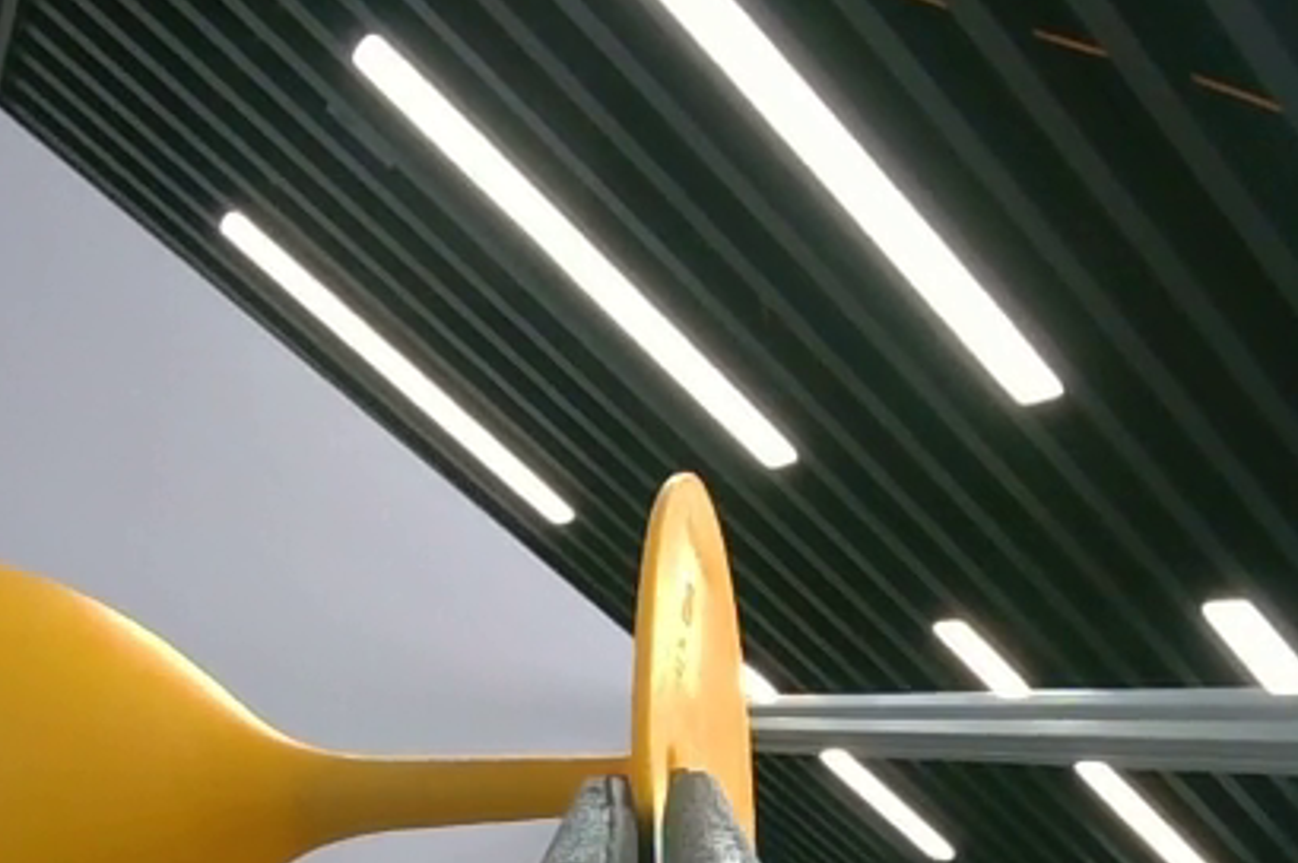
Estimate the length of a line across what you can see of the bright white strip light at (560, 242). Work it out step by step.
True size: about 116.2 cm
Opposite edges: (360, 42), (785, 466)
Size in pixels = sqrt((785 - 360)^2 + (466 - 42)^2) = 600 px
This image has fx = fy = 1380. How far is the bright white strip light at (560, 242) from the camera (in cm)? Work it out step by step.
Distance from the camera = focal length * true size / size in pixels = 1380 * 116.2 / 600 = 267.3 cm
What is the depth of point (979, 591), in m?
2.79
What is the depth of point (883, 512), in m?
2.79
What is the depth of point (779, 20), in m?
2.10
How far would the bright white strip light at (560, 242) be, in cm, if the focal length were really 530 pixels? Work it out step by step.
Distance from the camera = focal length * true size / size in pixels = 530 * 116.2 / 600 = 102.6 cm
